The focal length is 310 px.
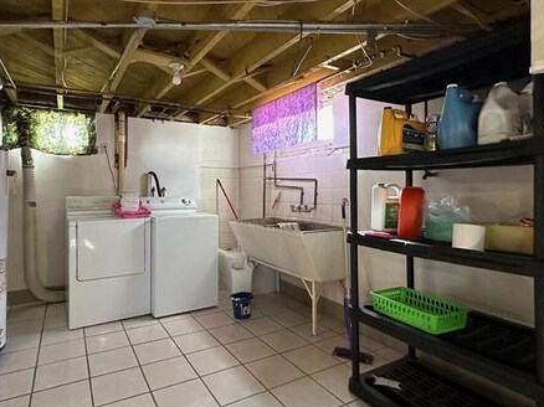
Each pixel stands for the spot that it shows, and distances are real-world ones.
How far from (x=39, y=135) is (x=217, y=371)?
308 cm

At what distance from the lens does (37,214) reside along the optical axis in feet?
10.1

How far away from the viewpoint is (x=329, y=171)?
3049mm

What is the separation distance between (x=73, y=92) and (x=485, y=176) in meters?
3.46

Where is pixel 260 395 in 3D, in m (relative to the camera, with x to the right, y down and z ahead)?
(-0.09, 1.13, 1.91)

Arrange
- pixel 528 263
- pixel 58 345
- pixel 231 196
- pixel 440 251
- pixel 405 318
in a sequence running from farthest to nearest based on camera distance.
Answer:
pixel 231 196, pixel 58 345, pixel 405 318, pixel 440 251, pixel 528 263

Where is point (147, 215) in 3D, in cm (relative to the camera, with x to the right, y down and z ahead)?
(-126, 11, 297)

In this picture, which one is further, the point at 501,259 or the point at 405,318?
the point at 405,318

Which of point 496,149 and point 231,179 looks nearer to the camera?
point 496,149

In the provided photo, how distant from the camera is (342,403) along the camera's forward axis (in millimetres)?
1905

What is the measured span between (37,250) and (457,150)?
3707mm

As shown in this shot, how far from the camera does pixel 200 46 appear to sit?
204 cm

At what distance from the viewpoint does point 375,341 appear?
265 centimetres

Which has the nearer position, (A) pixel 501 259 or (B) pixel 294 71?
(A) pixel 501 259

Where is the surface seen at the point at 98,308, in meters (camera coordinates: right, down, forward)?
(-1.58, 0.94, 2.67)

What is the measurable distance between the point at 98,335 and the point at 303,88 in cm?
287

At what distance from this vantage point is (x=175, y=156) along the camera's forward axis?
13.0 feet

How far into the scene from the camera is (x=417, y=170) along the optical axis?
2.33 metres

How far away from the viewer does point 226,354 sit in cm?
233

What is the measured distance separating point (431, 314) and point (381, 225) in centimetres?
56

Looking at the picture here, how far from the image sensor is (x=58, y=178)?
10.5 feet

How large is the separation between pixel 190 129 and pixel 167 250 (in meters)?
1.86

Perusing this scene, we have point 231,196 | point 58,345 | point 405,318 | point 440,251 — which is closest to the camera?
point 440,251
